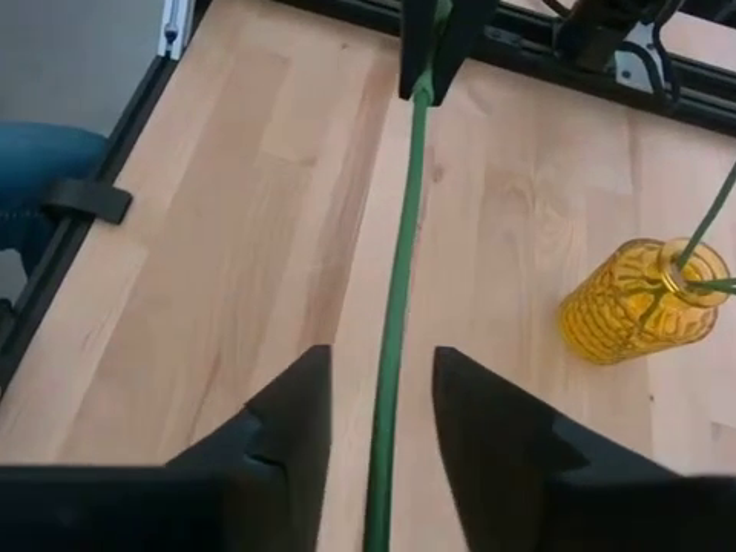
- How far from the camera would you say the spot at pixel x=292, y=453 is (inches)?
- 2.4 inches.
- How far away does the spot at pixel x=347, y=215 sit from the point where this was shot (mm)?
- 385 millimetres.
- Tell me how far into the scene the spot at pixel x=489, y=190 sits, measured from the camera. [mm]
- 425 millimetres.
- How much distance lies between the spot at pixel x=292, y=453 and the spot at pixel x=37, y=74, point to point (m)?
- 1.714 metres.
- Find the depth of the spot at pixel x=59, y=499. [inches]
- 1.3 inches.
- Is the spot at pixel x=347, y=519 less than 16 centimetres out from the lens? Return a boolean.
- False
